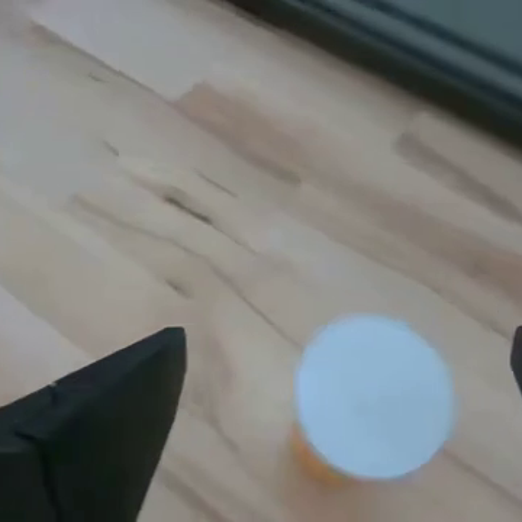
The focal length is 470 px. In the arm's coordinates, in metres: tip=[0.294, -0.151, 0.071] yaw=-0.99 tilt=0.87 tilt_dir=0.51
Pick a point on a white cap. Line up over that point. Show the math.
White cap: pixel (373, 383)
Where the gripper would land: (338, 370)
Gap right in the picture ≈ 0.009 m
Gap up in the picture ≈ -0.004 m
Picture right, in the arm's axes = (cos(yaw), sin(yaw)) = (cos(-0.99), sin(-0.99)) = (0.549, -0.836)
Picture up, in the arm's axes = (-sin(yaw), cos(yaw)) = (0.836, 0.549)
Move = gap right · picture right + gap up · picture up = 0.009 · (0.549, -0.836) + (-0.004) · (0.836, 0.549) = (0.002, -0.010) m
Goal = tip + move = (0.294, -0.151) + (0.002, -0.010) = (0.296, -0.161) m
Length of the move = √(0.002² + (-0.010)²) = 0.010 m
Lined up to begin with (within 0.02 m)? 0.010 < 0.02, so yes
